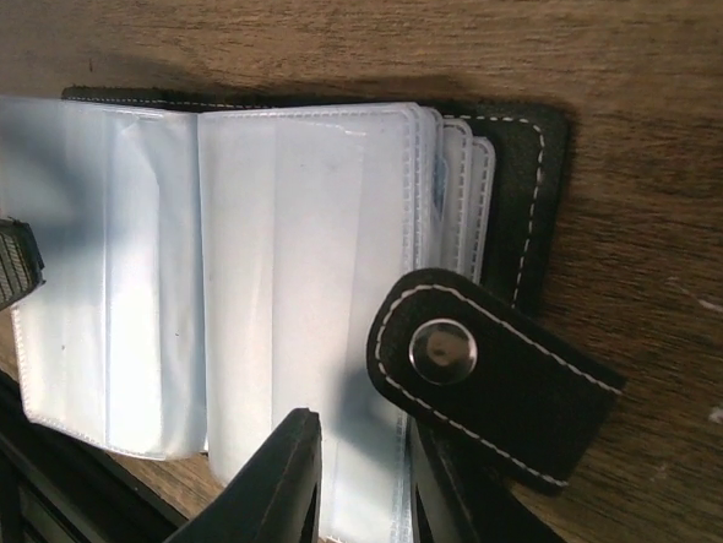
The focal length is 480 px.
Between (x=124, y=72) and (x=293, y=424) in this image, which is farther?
(x=124, y=72)

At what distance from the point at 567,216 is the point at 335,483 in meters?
0.072

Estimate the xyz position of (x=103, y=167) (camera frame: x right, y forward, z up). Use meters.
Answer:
(-0.063, 0.116, 0.026)

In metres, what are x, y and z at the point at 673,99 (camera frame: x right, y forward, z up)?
(0.046, 0.070, 0.025)

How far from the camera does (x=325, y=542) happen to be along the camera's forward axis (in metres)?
0.127

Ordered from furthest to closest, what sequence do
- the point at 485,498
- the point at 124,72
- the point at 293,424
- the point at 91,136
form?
the point at 124,72
the point at 91,136
the point at 293,424
the point at 485,498

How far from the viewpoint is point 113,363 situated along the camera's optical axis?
0.419 feet

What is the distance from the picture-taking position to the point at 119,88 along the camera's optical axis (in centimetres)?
14.1

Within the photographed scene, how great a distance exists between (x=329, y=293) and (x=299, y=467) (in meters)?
0.033

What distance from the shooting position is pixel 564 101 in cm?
7.8

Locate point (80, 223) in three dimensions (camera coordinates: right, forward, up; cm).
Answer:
(-7.3, 12.3, 1.2)

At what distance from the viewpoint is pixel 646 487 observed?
82mm

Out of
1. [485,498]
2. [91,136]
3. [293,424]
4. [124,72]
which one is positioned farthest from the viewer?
[124,72]

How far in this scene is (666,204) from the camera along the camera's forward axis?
0.239 ft

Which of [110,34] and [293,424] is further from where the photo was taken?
[110,34]

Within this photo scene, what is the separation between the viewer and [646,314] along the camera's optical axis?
3.04 inches

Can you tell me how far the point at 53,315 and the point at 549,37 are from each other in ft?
0.464

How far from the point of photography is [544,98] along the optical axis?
0.260 ft

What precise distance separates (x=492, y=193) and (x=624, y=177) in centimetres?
2.1

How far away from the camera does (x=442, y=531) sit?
0.229 feet

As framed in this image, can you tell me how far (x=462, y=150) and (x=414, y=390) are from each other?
1.61 inches

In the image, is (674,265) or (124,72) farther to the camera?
(124,72)

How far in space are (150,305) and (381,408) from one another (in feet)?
0.214
